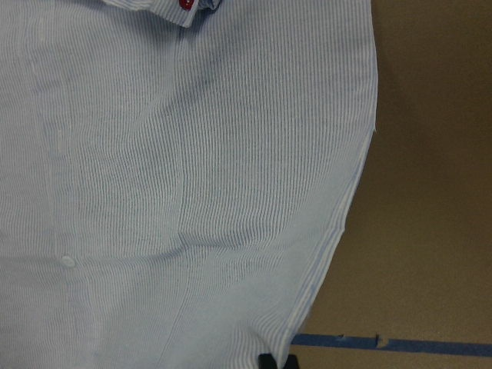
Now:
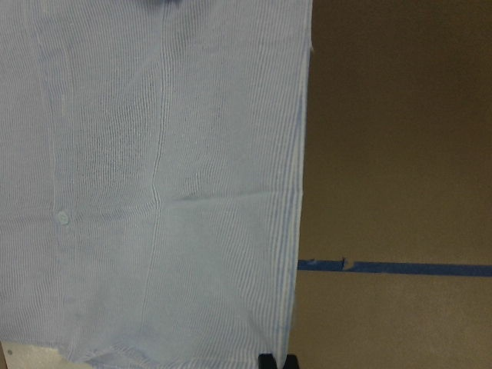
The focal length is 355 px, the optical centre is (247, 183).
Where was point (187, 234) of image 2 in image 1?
[203, 309]
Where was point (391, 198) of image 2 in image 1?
[431, 270]
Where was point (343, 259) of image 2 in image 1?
[376, 336]
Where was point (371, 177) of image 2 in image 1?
[409, 247]
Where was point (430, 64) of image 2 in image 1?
[474, 127]
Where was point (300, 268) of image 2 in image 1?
[327, 345]
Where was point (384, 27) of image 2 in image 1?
[424, 86]
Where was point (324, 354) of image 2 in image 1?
out of view
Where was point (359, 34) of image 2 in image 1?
[396, 93]
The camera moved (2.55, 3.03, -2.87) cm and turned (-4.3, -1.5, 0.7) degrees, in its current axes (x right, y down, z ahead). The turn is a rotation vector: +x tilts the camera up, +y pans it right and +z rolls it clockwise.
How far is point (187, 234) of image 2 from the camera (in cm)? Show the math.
Same point in image 1: (203, 309)
Lens distortion: small
Corrected for the turn = (203, 309) rotated by (4.3, 1.5, -0.7) degrees = (215, 280)
Disparity in y = 280 − 234 = 46 px
Pixels from centre = 280 − 183 = 97 px
Depth = (focal length × move down − pixels from centre × move ahead) ÷ disparity = (355 × 3.03 − 97 × (-2.87)) ÷ 46 = (1075.65 − (-278.39)) ÷ 46 = 1354.04 ÷ 46 = 29.4 cm
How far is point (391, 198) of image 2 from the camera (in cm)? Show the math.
Same point in image 1: (431, 270)
Lens distortion: small
Corrected for the turn = (431, 270) rotated by (4.3, 1.5, -0.7) degrees = (441, 241)
Disparity in x = 441 − 391 = 50 px
Pixels from centre = 441 − 247 = 194 px
Depth = (focal length × move right − pixels from centre × move ahead) ÷ disparity = (355 × 2.55 − 194 × (-2.87)) ÷ 50 = (905.25 − (-556.78)) ÷ 50 = 1462.03 ÷ 50 = 29.2 cm
